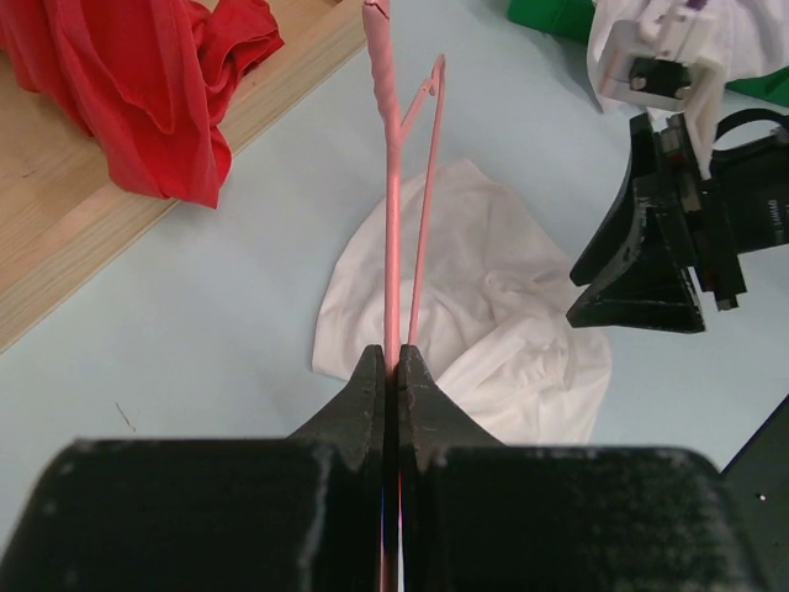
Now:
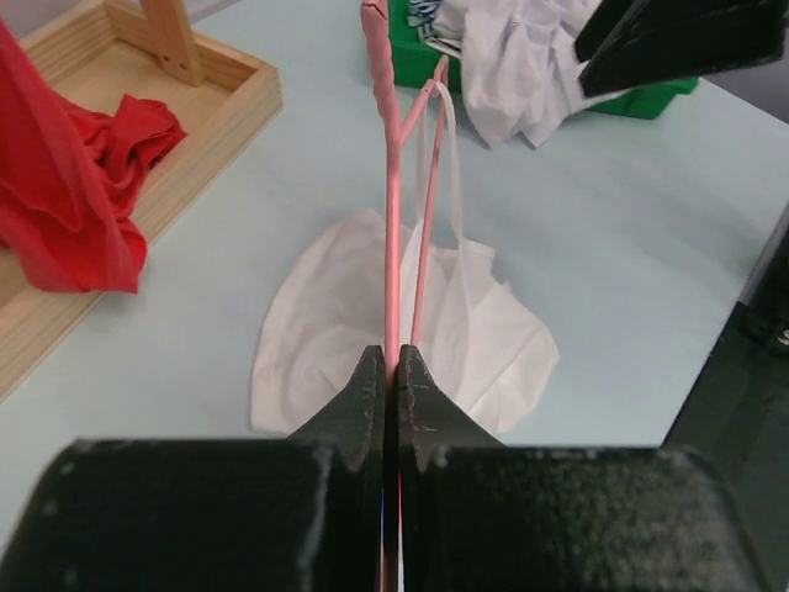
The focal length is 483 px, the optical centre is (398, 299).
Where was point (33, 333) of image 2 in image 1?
[109, 232]
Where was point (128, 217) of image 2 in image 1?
[217, 125]
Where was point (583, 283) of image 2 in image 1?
hidden
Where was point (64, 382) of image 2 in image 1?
[132, 287]
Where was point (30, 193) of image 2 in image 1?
[128, 84]
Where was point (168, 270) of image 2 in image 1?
[246, 188]
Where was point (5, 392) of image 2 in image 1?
[76, 286]
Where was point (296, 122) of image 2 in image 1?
[398, 47]
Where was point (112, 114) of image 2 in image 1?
[212, 6]
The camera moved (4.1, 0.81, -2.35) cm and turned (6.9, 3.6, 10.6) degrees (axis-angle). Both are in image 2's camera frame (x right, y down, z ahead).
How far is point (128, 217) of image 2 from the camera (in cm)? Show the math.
Match in image 1: (217, 125)
Lens distortion: small
With the camera's turn undone = (217, 125) rotated by (-6.9, -3.6, -10.6) degrees = (164, 223)
Shift in x = 164 − 128 = 36 px
Pixels from centre = 164 − 398 = -234 px
Depth = (focal length × move right − pixels from centre × move ahead) / shift = (483 × 4.1 − (-234) × (-2.35)) / 36 = (1980.3 − 549.9) / 36 = 1430.4 / 36 = 39.7 cm
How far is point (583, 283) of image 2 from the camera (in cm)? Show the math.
Match in image 1: hidden, so can't triangulate
Depth ≈ 47.6 cm
